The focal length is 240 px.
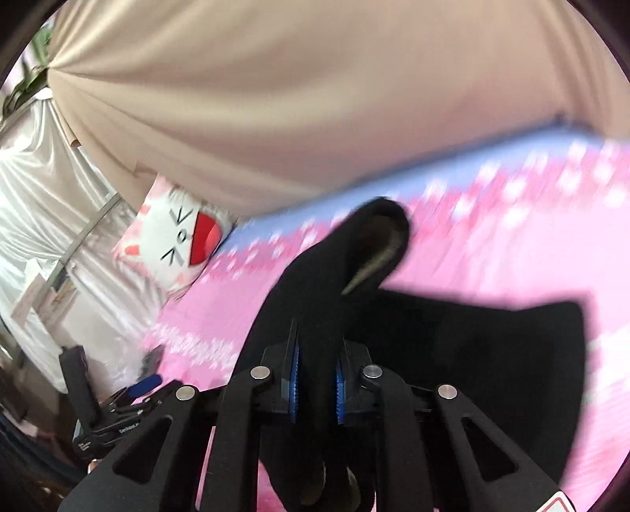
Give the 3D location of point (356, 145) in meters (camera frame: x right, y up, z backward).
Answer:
(0.074, 0.212, -0.390)

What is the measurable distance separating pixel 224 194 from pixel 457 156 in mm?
601

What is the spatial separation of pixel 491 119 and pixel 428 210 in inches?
7.72

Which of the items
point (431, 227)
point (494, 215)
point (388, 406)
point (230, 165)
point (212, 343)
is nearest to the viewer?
point (388, 406)

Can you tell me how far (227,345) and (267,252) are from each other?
0.24 m

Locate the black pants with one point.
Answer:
(453, 347)

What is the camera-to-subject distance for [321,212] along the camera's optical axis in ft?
1.73

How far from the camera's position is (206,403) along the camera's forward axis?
0.229 ft

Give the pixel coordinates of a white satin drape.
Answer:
(47, 189)

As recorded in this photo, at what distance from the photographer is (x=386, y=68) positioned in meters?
0.23

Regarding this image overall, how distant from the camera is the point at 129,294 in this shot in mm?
690

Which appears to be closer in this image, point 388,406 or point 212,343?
point 388,406

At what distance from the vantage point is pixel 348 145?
39.1 centimetres

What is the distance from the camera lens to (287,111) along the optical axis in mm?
341

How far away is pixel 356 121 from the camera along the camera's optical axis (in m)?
0.33

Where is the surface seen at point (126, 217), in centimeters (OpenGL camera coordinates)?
(-69.4, 18.1, -69.2)

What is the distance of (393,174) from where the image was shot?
44.2 centimetres

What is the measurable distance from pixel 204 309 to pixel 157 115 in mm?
519

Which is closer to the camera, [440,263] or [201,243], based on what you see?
[440,263]
